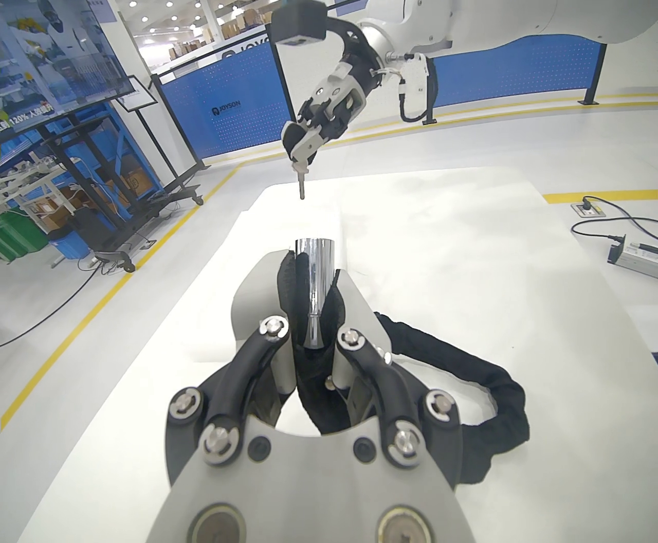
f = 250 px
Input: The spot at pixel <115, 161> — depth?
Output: Approx. 230.1 cm.
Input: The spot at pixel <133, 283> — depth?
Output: Approx. 170.0 cm.
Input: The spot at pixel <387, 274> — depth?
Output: Approx. 36.0 cm.
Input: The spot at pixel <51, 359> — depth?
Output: Approx. 133.4 cm.
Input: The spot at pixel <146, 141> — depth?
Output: Approx. 266.3 cm.
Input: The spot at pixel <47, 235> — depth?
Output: Approx. 221.7 cm.
